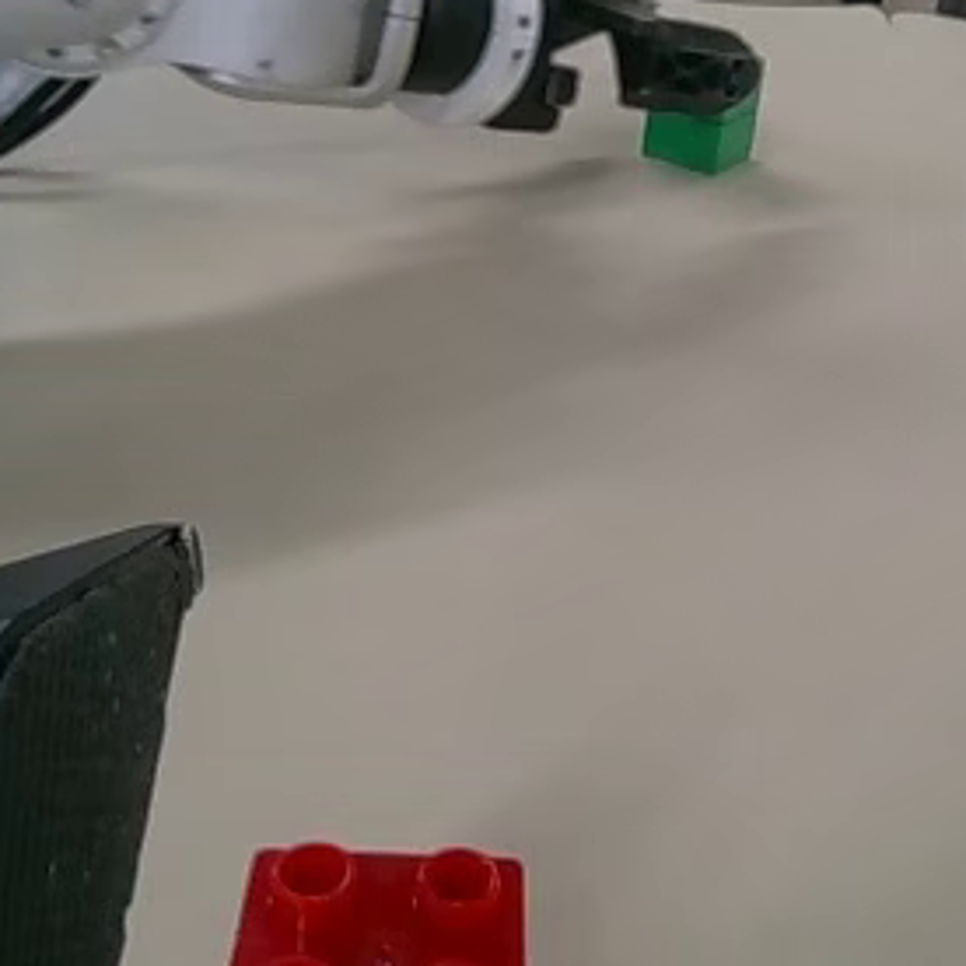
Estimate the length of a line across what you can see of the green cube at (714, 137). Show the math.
True size ≈ 4.2 cm
Edge pixels: (645, 152), (754, 129)
Size in pixels = √((754 - 645)² + (152 - 129)²) = 111 px
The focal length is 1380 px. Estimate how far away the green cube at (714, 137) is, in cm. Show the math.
Distance from the camera = focal length · true size / size in pixels = 1380 · 4.2 / 111 = 52.2 cm
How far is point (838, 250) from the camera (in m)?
0.455
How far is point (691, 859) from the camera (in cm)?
21.6
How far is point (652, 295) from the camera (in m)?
0.404
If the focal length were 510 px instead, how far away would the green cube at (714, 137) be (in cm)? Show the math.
Distance from the camera = focal length · true size / size in pixels = 510 · 4.2 / 111 = 19.3 cm
